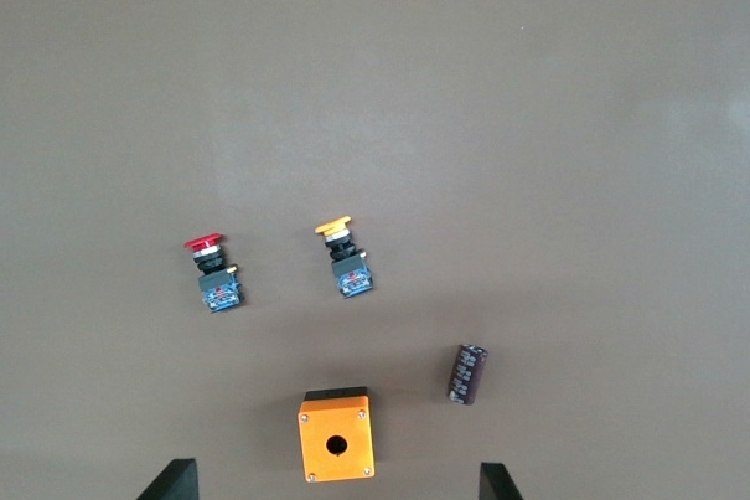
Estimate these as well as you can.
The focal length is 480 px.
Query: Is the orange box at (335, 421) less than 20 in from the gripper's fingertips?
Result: yes
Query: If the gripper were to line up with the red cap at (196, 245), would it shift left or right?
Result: left
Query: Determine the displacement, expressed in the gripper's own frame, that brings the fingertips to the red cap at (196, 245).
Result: left by 6.6 in / up by 3.0 in / forward by 13.1 in
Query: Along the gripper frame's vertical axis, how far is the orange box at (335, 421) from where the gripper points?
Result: down by 4.0 in
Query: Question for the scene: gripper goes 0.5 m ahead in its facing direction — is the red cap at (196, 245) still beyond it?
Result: no
